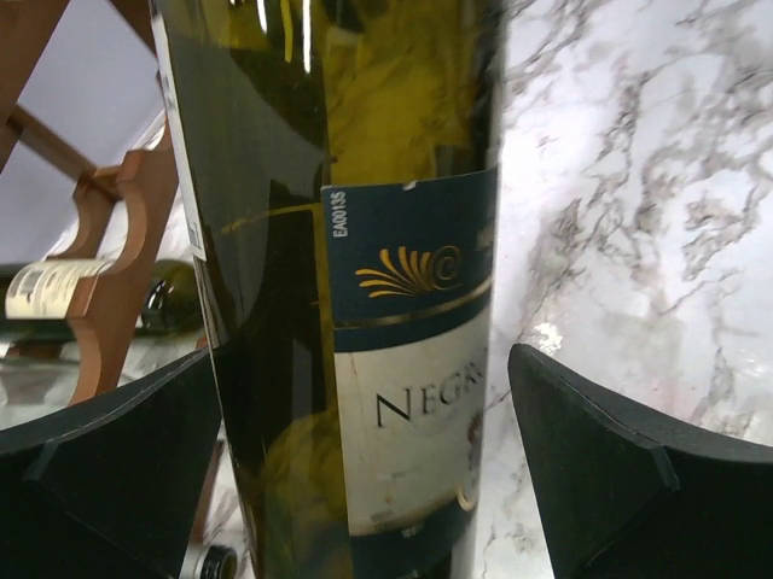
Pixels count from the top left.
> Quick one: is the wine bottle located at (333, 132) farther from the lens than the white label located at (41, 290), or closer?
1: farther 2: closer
2
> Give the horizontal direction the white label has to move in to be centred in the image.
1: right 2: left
1
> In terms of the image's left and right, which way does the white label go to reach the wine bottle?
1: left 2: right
2
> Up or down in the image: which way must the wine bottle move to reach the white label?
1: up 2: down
2
